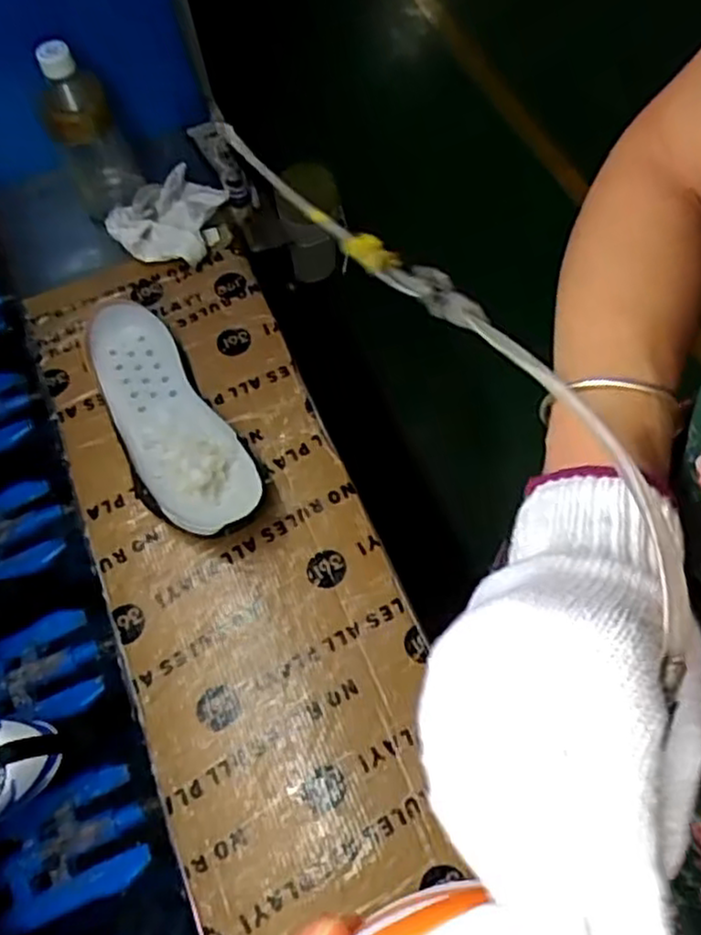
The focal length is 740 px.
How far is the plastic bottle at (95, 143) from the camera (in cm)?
70.5
